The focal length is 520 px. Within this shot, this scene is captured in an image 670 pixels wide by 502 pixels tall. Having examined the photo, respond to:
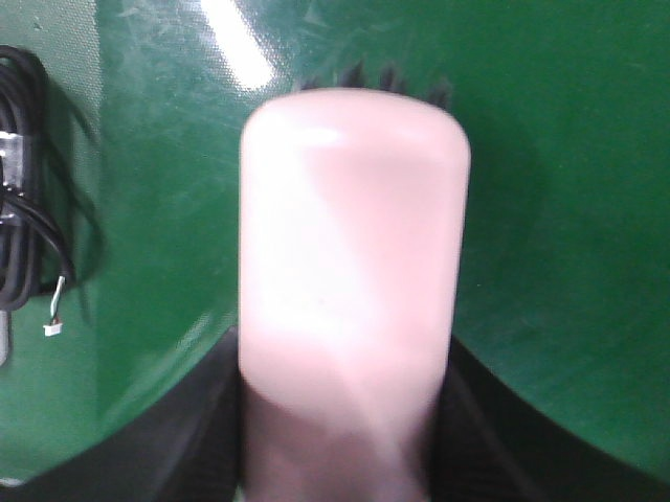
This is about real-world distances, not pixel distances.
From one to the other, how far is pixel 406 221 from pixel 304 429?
0.154 feet

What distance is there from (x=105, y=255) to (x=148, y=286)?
2.3cm

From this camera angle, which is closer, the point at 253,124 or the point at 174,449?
the point at 174,449

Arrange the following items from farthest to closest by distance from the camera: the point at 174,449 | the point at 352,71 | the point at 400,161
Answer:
1. the point at 352,71
2. the point at 400,161
3. the point at 174,449

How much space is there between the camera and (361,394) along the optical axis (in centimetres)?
10.2

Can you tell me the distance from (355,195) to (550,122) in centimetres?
12.4

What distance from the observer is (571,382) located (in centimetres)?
22.0

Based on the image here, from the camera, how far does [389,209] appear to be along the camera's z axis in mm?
96

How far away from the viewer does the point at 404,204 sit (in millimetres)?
96

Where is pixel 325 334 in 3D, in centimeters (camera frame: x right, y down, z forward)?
(-0.2, 1.9, 10.1)

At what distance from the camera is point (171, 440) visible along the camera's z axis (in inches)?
2.94

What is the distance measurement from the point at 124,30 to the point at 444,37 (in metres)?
0.119

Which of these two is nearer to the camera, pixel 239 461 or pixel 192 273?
pixel 239 461

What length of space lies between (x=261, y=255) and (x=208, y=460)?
3.8 centimetres

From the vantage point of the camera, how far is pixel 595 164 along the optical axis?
7.52 inches

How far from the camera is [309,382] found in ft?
0.337

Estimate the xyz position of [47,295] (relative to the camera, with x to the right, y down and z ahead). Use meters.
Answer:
(-0.131, 0.028, 0.238)

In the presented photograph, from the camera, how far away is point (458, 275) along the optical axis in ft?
0.694

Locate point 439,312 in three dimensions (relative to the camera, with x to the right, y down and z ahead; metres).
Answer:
(0.021, 0.016, 0.104)

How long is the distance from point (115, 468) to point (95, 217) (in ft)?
0.581

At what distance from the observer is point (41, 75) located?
0.202 metres

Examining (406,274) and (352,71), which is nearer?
(406,274)

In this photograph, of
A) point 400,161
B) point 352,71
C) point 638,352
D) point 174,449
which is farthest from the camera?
point 638,352
